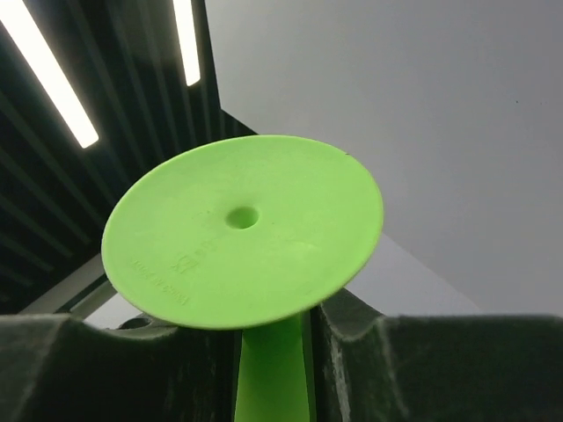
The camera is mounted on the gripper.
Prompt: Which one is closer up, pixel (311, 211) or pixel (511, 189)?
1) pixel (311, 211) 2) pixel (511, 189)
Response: 1)

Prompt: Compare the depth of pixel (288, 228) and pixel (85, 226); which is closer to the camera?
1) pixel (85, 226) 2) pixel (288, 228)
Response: 2)

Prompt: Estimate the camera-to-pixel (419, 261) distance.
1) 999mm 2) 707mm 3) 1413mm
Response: 1)

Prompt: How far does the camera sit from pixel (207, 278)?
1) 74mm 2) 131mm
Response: 1)

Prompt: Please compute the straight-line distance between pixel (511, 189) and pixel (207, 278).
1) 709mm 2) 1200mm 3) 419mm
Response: 1)

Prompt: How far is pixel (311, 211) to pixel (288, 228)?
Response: 8mm.

